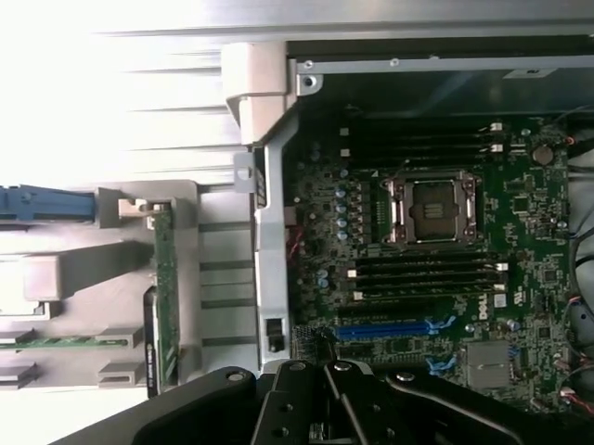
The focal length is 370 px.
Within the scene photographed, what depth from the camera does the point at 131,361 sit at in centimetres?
36.8

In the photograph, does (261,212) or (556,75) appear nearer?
(261,212)

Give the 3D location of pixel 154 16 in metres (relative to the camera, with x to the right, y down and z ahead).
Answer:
(-0.143, -0.213, 0.365)

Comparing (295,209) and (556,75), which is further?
(295,209)

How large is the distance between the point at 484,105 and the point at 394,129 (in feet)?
0.26

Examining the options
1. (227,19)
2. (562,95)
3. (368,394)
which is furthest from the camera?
(227,19)

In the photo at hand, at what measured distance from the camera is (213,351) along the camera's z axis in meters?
0.38

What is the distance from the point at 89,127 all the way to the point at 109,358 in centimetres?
23.6

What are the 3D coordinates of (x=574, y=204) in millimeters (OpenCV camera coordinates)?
(291, -23, 377)

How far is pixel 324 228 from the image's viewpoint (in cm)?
35.9

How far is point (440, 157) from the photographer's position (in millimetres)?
359

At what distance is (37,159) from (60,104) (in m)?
0.06

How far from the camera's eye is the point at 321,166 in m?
0.36

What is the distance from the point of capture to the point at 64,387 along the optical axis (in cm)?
37.6

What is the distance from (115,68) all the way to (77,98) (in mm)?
50

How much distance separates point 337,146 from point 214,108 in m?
0.13

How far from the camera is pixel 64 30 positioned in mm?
365

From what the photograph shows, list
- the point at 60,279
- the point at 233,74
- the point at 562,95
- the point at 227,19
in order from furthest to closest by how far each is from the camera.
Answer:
the point at 227,19, the point at 562,95, the point at 60,279, the point at 233,74

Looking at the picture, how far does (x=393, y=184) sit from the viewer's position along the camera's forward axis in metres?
0.36

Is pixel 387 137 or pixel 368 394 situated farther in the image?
pixel 387 137

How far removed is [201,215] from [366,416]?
32.0 centimetres

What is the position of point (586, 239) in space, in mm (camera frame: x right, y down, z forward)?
(303, 13, 377)

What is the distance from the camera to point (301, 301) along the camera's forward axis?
361 millimetres
